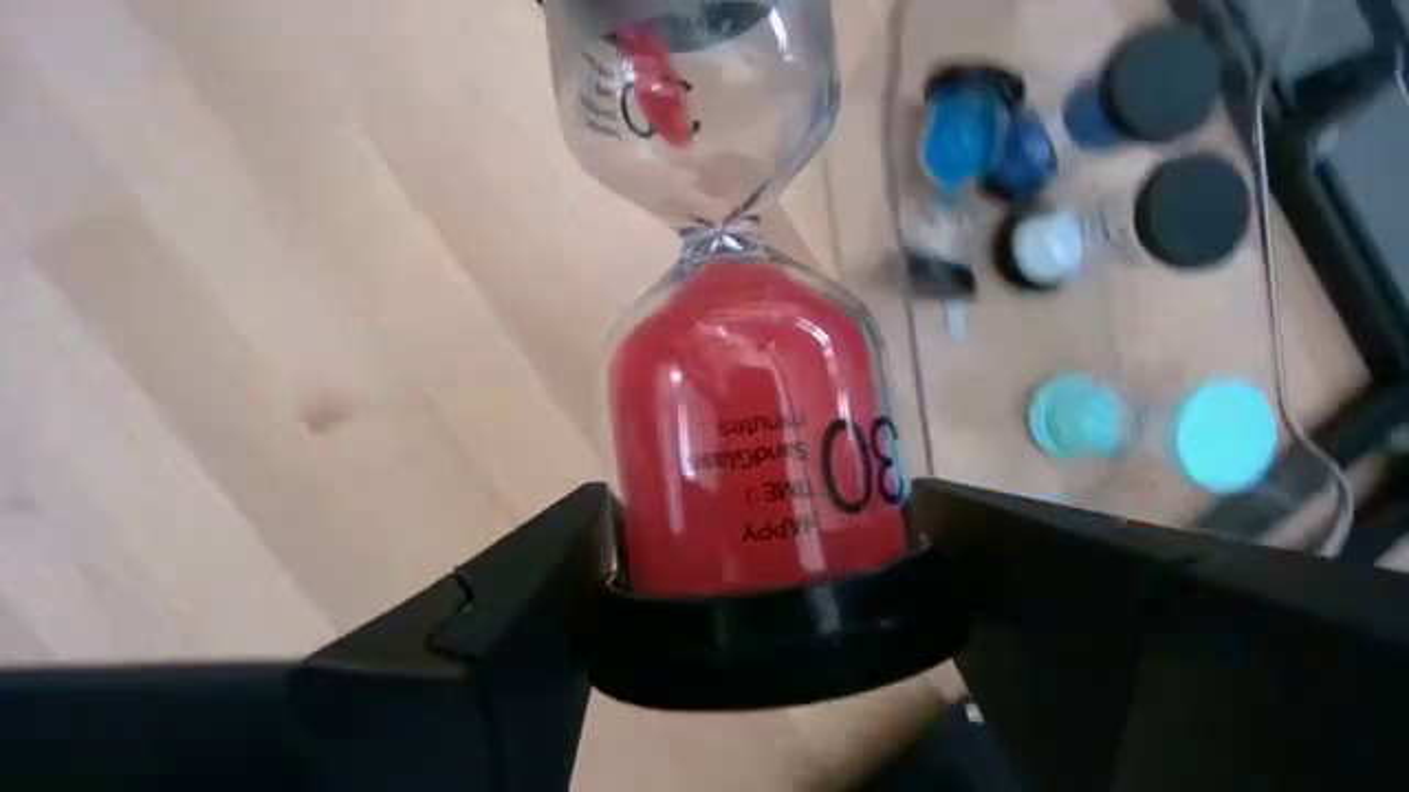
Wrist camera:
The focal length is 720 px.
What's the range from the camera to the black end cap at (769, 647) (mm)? 74 millimeters
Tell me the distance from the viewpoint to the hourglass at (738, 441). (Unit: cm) 7.9 centimeters
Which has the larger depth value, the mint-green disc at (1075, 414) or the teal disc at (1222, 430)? The mint-green disc
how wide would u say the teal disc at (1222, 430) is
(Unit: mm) 42 millimeters
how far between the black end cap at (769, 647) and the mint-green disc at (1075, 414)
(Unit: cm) 33.1 centimeters
